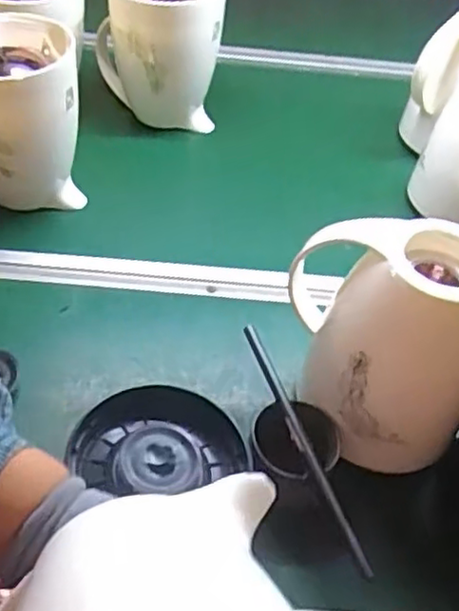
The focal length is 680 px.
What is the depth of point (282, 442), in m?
0.553
